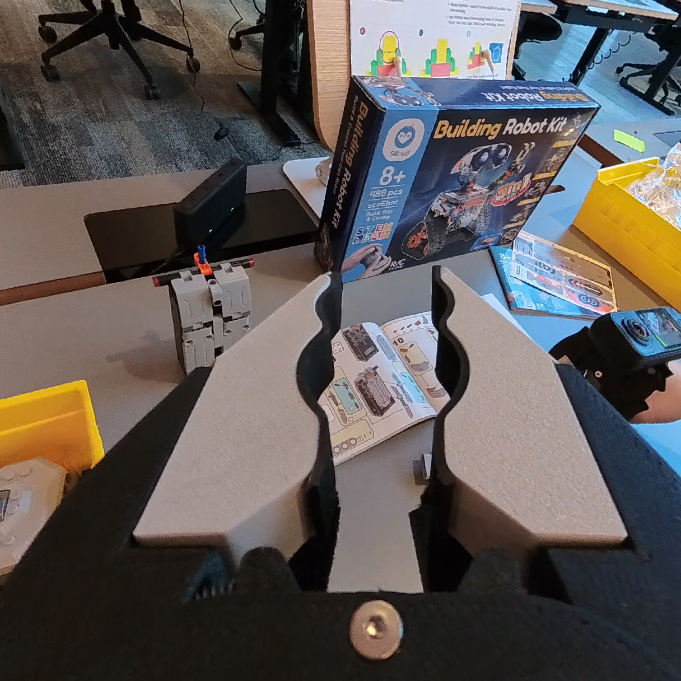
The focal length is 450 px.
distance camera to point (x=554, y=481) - 7cm
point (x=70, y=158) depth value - 170cm
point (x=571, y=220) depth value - 75cm
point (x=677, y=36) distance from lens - 355cm
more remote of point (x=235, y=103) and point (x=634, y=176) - point (x=235, y=103)
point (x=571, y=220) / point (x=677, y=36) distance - 458cm
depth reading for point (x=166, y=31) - 253cm
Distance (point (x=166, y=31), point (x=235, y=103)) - 81cm
